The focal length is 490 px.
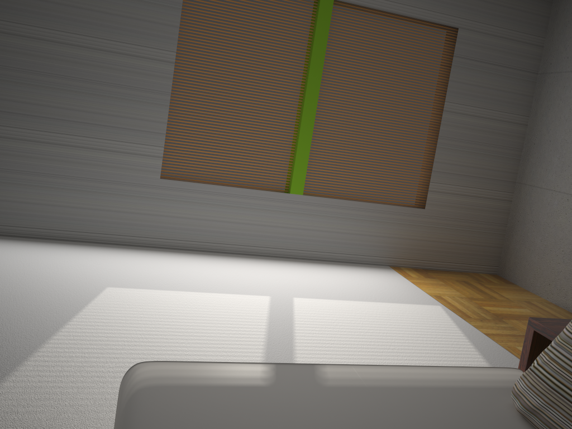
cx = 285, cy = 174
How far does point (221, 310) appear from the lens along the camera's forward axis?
11.3 feet

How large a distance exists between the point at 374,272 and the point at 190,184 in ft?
6.69

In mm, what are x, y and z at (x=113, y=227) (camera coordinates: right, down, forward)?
(-1594, 480, 4553)

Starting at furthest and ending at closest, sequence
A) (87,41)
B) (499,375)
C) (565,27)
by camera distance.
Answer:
1. (565,27)
2. (87,41)
3. (499,375)

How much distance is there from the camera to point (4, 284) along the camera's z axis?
3328mm

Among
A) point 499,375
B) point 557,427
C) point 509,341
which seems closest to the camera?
point 557,427

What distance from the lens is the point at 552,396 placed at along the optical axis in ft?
4.98

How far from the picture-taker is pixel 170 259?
14.5 feet

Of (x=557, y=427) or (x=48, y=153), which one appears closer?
(x=557, y=427)

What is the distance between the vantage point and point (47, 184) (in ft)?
14.3

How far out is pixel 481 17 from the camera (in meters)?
5.19

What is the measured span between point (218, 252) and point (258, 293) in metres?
1.06

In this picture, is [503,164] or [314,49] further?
[503,164]

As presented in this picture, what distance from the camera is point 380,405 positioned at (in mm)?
1577

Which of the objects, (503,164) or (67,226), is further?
(503,164)

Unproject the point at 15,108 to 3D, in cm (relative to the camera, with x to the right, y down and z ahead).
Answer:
(-230, -57, 421)

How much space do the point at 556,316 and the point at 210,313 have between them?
3187mm

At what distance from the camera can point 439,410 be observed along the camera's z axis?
1602 mm

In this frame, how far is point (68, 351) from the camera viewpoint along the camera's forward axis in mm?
2606

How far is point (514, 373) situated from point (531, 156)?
4.00 m

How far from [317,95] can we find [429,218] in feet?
6.06

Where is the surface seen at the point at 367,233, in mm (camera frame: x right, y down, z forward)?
(864, 615, 5213)

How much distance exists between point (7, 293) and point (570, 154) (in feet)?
16.5
